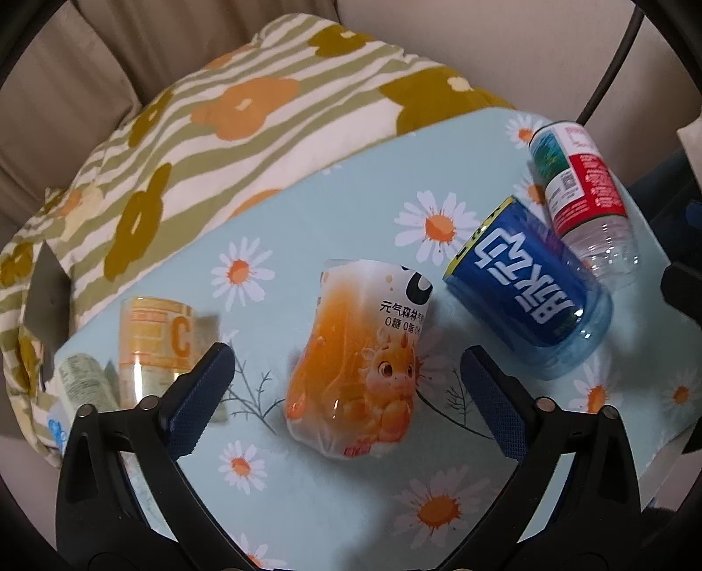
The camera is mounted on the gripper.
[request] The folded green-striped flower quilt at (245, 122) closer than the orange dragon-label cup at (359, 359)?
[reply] no
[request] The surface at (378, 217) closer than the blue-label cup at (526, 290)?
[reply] no
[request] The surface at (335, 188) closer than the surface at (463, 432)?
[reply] no
